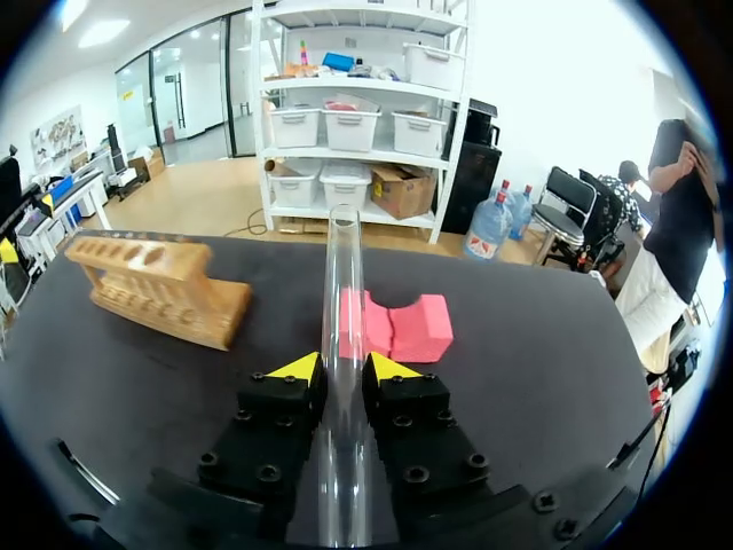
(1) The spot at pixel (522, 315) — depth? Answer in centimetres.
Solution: Its depth is about 22.2 centimetres.
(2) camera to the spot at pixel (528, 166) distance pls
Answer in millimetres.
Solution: 1479 millimetres or so.
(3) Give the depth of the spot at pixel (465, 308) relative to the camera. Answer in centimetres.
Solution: Depth: 22.8 centimetres.
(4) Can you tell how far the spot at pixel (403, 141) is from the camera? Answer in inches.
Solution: 47.2 inches or so.
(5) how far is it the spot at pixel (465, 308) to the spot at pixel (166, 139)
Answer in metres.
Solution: That's roughly 5.142 metres.
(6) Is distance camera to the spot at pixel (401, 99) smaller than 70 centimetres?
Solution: nope
